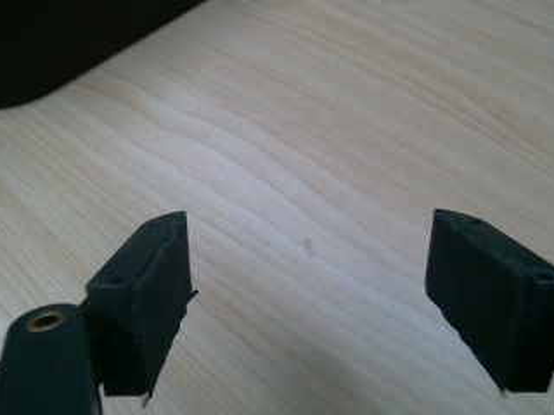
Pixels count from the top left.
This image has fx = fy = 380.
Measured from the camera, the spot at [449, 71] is 0.22 meters away.
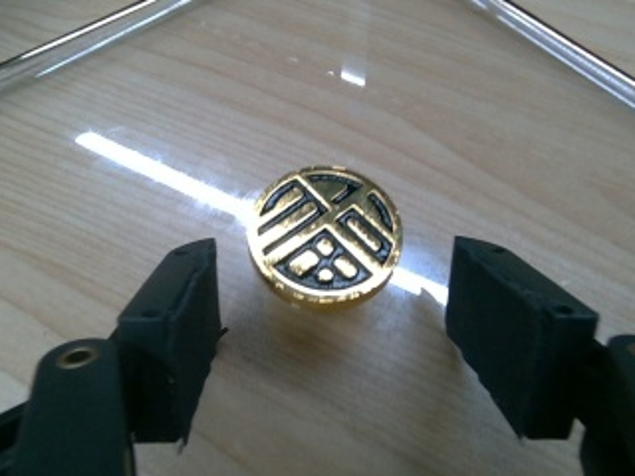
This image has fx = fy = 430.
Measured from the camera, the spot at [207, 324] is 0.08 meters away.
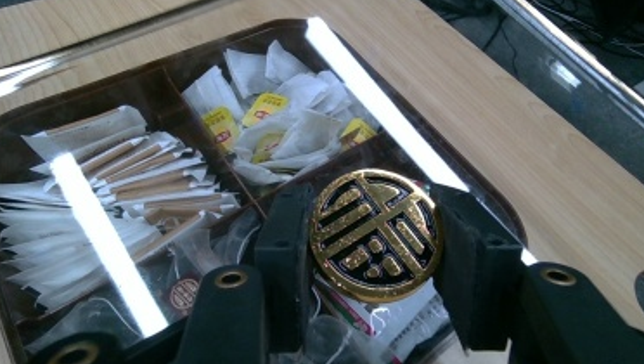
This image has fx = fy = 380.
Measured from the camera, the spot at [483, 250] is 0.07 meters away.
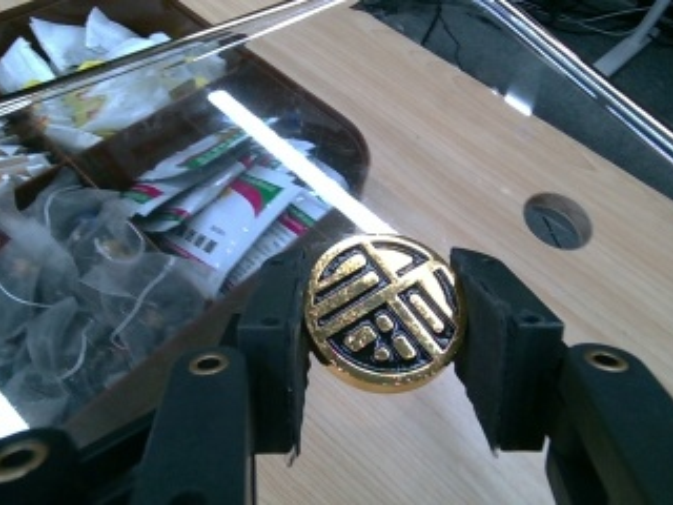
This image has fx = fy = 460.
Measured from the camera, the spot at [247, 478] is 0.05 meters away.
